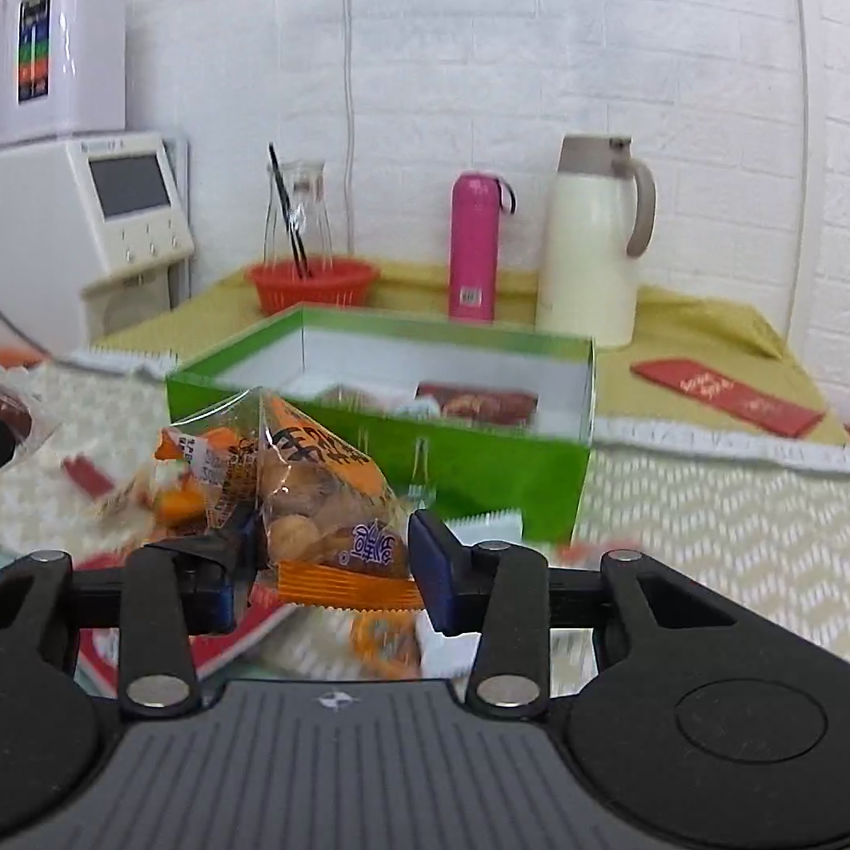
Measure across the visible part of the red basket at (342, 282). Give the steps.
Real span: about 15.4 cm
Opposite edges: (256, 289), (374, 279)
Span in pixels = sqrt((374 - 256)^2 + (289 - 279)^2) = 118 px
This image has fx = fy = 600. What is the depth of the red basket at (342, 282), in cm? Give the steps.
Depth = focal length * real span / span in pixels = 600 * 15.4 / 118 = 78.3 cm
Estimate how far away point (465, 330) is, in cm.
51.5
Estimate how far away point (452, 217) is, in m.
0.76
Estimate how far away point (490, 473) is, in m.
0.32
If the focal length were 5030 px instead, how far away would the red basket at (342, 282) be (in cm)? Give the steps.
Depth = focal length * real span / span in pixels = 5030 * 15.4 / 118 = 656.5 cm
